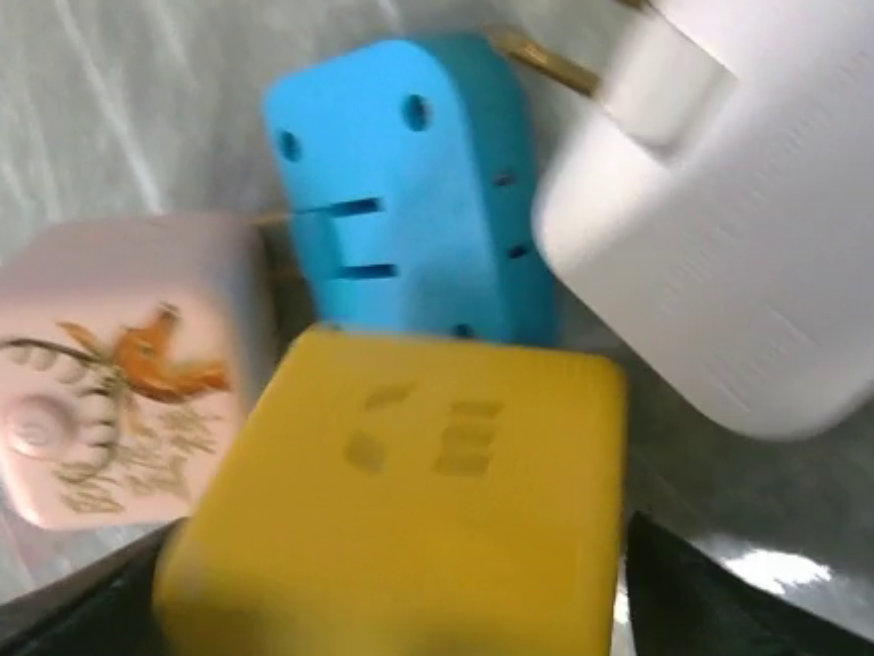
Query: Looking from the camera, where would a wedge on the cube at column 114, row 352 stop it from drifting sideways into the plug at column 382, row 594, right or left?
Result: right
Query: Is it accurate to tell a viewer of this photo that the cube at column 114, row 352 sits on the left side of the plug at column 382, row 594?
Result: yes
Query: If you ran a tape measure from the lens to each object, which of the cube at column 114, row 352 or the plug at column 382, row 594 would give the smaller reading?
Result: the plug
Query: Sliding a ruler held flat across the picture from its bottom edge upward, which of the plug at column 382, row 594 or the cube at column 114, row 352 does the ruler reach first?
Result: the plug
Query: Suppose you skip the cube at column 114, row 352 except when it is nearer the camera than the plug at column 382, row 594. Do you skip the cube at column 114, row 352?
Result: yes
